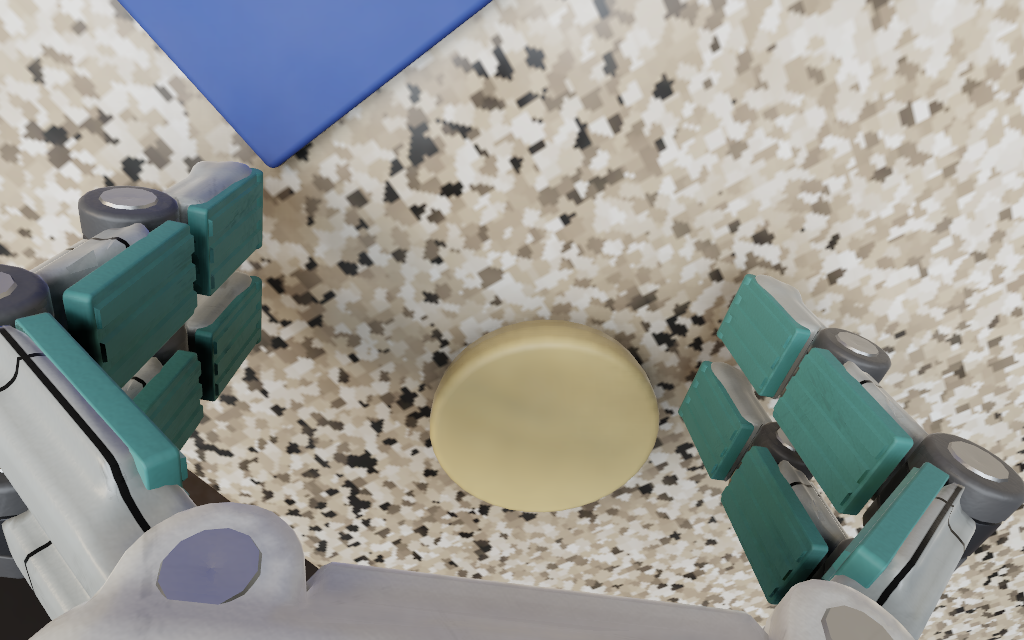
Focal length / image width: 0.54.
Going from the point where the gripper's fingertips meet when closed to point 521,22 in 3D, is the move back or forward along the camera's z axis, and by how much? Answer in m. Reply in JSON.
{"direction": "back", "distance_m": 0.022}

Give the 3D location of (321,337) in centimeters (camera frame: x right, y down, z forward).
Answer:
(-5.7, 0.5, 16.8)

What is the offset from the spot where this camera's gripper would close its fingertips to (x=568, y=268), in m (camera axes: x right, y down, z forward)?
(0.020, -0.011, 0.010)

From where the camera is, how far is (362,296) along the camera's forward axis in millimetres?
162

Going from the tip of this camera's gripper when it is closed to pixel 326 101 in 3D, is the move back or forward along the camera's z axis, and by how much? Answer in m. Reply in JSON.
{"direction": "back", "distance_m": 0.018}

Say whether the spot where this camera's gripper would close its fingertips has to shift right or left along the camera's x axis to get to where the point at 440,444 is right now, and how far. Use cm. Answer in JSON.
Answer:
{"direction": "left", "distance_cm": 1.9}

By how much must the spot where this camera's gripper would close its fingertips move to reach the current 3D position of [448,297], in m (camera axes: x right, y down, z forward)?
(-0.015, -0.003, 0.014)

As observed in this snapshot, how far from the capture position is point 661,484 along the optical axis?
0.20 m

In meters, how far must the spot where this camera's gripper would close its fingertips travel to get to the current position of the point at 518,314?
0.02

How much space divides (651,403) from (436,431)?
6.6 cm

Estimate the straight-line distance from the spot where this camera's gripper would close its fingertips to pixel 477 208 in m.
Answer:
0.03

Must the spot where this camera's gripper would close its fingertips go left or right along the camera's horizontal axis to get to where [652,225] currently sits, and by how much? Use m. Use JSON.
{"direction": "right", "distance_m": 0.042}

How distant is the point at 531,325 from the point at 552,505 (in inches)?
2.65

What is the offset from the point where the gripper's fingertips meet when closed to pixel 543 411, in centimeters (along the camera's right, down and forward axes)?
(1.3, 3.1, 2.0)

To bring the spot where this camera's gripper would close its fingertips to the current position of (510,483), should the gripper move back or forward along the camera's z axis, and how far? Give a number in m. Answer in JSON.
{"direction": "forward", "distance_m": 0.036}

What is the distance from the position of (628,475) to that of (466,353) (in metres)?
0.07

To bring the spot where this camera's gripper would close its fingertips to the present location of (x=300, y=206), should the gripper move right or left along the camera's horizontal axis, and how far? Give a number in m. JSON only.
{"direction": "left", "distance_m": 0.052}

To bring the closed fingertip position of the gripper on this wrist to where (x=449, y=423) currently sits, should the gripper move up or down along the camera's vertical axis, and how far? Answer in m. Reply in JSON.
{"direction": "down", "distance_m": 0.035}

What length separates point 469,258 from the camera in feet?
0.51

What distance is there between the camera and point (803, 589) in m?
0.06
